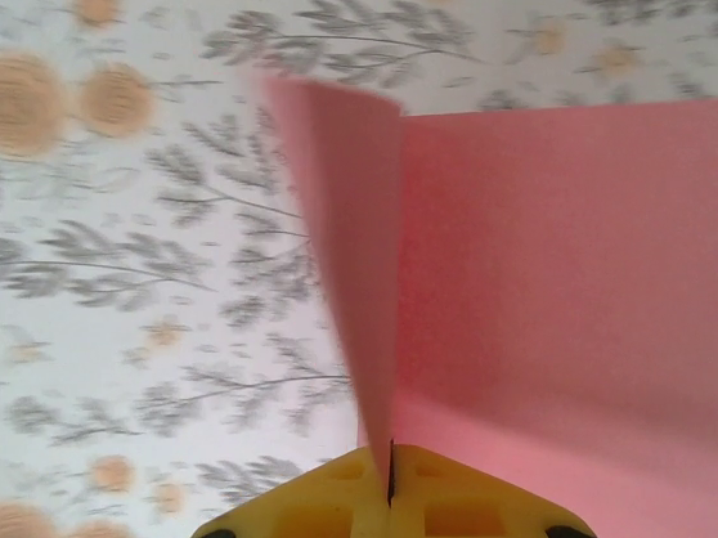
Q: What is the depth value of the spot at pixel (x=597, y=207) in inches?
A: 7.1 inches
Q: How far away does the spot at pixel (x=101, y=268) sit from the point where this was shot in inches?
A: 8.6 inches
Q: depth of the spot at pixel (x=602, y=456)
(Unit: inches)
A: 7.1 inches
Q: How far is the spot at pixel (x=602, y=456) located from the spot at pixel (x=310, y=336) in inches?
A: 4.9 inches
